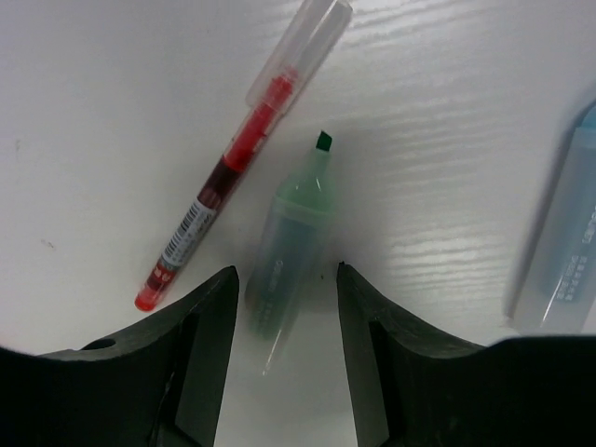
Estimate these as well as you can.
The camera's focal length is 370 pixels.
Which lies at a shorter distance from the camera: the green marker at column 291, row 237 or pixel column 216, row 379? pixel column 216, row 379
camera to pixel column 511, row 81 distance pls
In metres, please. 0.121 metres
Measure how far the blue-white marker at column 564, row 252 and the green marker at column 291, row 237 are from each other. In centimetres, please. 9.8 centimetres
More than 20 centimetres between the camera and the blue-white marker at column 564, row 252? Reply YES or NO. NO
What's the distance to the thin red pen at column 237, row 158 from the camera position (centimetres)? 13.4 centimetres
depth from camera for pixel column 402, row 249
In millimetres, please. 144 millimetres
